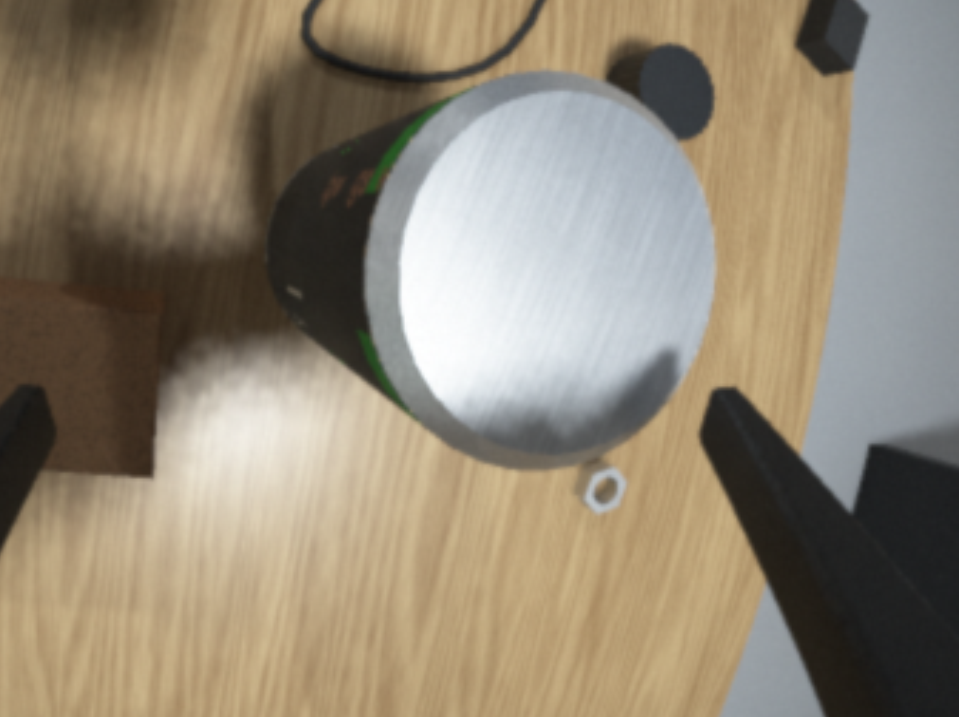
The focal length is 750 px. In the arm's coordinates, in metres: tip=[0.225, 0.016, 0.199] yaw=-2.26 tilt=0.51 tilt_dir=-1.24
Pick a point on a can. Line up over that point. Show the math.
Can: pixel (505, 266)
Where the gripper would land: (269, 320)
Error right in the picture ≈ 0.019 m
Error up in the picture ≈ 0.023 m
Picture right, in the arm's axes = (cos(yaw), sin(yaw)) = (cos(-2.26), sin(-2.26)) = (-0.636, -0.772)
Picture up, in the arm's axes = (-sin(yaw), cos(yaw)) = (0.772, -0.636)
Move = error right × picture right + error up × picture up = 0.019 × (-0.636, -0.772) + 0.023 × (0.772, -0.636) = (0.006, -0.029) m
Goal = tip + move = (0.225, 0.016) + (0.006, -0.029) = (0.231, -0.013) m
Length of the move = √(0.006² + (-0.029)²) = 0.030 m
Lined up to begin with (within 0.02 m)? 0.030 ≥ 0.02, so no
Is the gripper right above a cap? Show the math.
Cap: pixel (670, 86)
Where the gripper would land: (269, 320)
Error right in the picture ≈ 0.129 m
Error up in the picture ≈ 0.075 m
Picture right, in the arm's axes = (cos(yaw), sin(yaw)) = (cos(-2.26), sin(-2.26)) = (-0.636, -0.772)
Picture up, in the arm's axes = (-sin(yaw), cos(yaw)) = (0.772, -0.636)
Move = error right × picture right + error up × picture up = 0.129 × (-0.636, -0.772) + 0.075 × (0.772, -0.636) = (-0.024, -0.147) m
Goal = tip + move = (0.225, 0.016) + (-0.024, -0.147) = (0.201, -0.131) m
Length of the move = √((-0.024)² + (-0.147)²) = 0.149 m
Lined up (within 0.02 m)? 0.149 ≥ 0.02, so no
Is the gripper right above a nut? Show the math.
Nut: pixel (590, 485)
Where the gripper would land: (269, 320)
Error right in the picture ≈ 0.109 m
Error up in the picture ≈ -0.063 m
Picture right, in the arm's axes = (cos(yaw), sin(yaw)) = (cos(-2.26), sin(-2.26)) = (-0.636, -0.772)
Picture up, in the arm's axes = (-sin(yaw), cos(yaw)) = (0.772, -0.636)
Move = error right × picture right + error up × picture up = 0.109 × (-0.636, -0.772) + (-0.063) × (0.772, -0.636) = (-0.118, -0.044) m
Goal = tip + move = (0.225, 0.016) + (-0.118, -0.044) = (0.107, -0.028) m
Length of the move = √((-0.118)² + (-0.044)²) = 0.126 m
Lined up (within 0.02 m)? 0.126 ≥ 0.02, so no
